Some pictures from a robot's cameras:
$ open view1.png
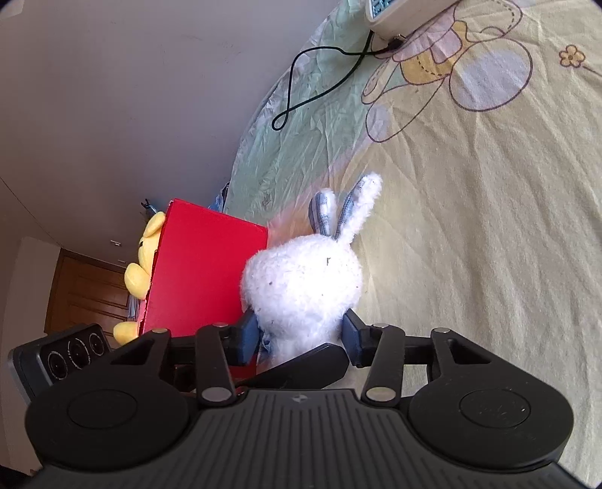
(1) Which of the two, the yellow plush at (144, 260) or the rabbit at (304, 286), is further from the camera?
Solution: The yellow plush
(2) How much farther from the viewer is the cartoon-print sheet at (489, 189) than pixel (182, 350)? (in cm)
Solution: Roughly 2.8 cm
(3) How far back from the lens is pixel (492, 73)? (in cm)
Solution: Roughly 11.4 cm
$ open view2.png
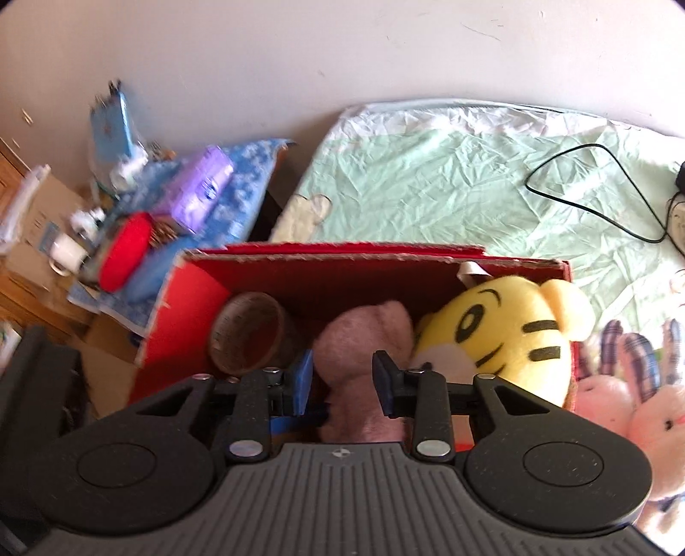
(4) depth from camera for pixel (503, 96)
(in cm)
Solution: Roughly 39.0 cm
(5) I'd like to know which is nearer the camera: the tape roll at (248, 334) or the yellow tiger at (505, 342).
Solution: The yellow tiger
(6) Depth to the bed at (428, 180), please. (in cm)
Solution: Roughly 37.2 cm
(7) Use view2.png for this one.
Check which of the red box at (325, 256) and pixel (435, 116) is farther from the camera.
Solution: Pixel (435, 116)
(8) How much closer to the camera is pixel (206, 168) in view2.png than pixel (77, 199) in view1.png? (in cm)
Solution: 62.2 cm
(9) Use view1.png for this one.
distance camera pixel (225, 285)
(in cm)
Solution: Roughly 30.0 cm
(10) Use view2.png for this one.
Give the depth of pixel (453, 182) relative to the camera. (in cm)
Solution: Roughly 35.9 cm
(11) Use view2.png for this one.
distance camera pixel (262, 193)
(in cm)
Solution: Roughly 49.2 cm
